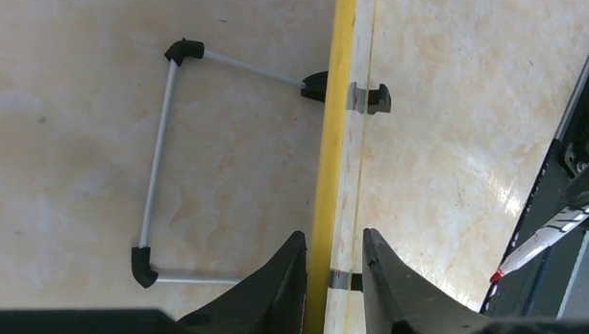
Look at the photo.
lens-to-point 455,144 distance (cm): 40
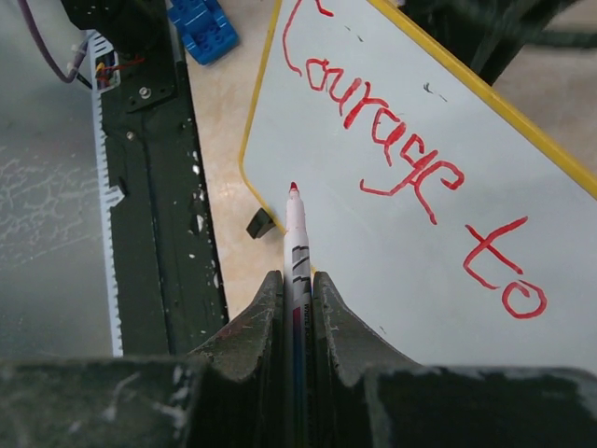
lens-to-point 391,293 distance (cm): 28
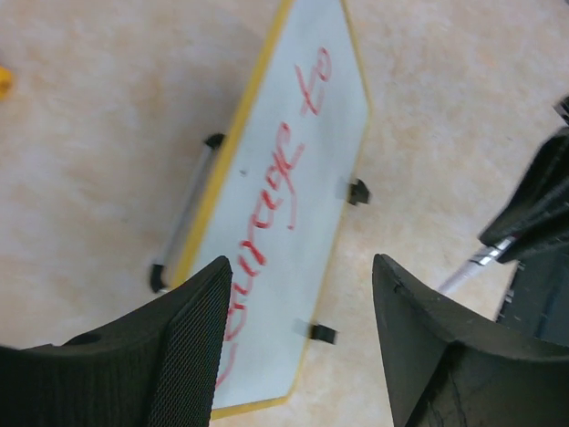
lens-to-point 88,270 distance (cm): 34
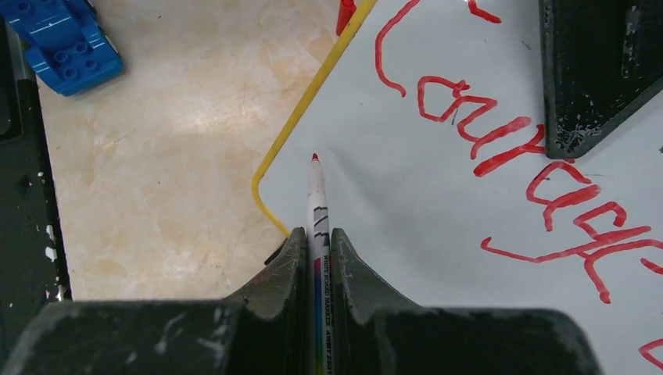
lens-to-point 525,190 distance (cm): 15
